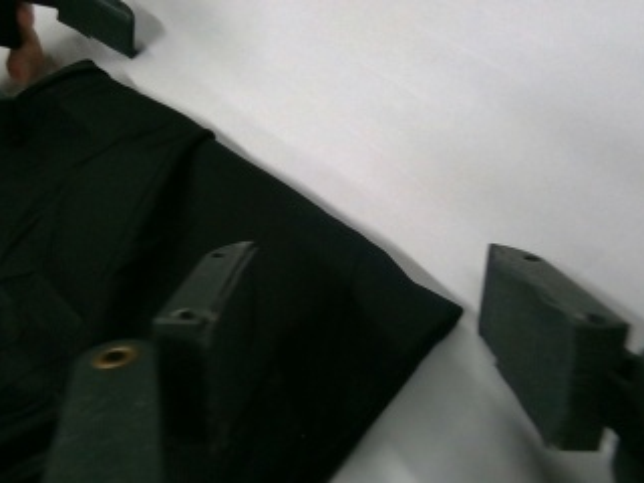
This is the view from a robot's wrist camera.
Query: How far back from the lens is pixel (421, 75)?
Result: 5.7 inches.
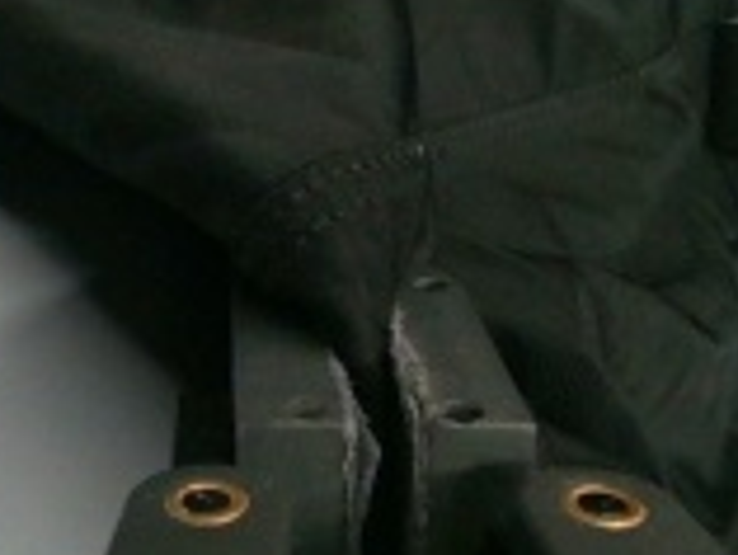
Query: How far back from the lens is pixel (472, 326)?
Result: 3.9 inches.
